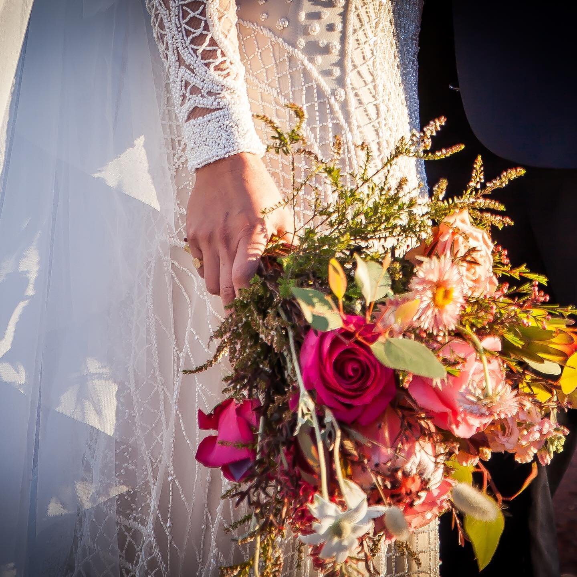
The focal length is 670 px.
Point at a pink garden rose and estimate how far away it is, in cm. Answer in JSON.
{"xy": [466, 390], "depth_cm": 59.6}
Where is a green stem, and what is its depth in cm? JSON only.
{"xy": [313, 416], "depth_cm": 55.2}
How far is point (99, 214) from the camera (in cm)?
86.6
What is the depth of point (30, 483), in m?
0.84
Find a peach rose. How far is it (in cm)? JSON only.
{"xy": [469, 249], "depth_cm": 64.4}
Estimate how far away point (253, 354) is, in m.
0.65
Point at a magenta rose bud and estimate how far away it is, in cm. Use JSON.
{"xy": [347, 372], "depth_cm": 57.4}
